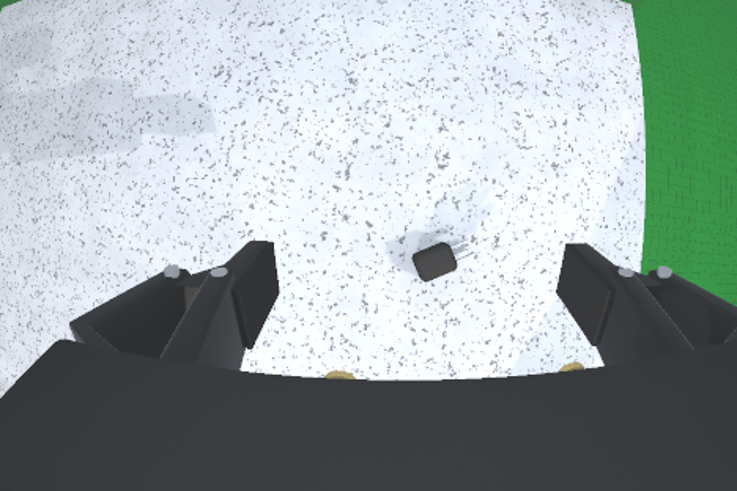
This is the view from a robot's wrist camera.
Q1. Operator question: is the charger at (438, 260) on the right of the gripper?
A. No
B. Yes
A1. B

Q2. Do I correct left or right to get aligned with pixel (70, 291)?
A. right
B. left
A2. B

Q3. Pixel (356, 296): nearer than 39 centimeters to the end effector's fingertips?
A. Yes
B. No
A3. A

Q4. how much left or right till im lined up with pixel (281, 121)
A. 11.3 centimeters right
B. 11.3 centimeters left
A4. B

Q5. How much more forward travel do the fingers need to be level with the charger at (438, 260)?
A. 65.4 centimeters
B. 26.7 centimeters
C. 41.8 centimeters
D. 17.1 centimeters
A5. D

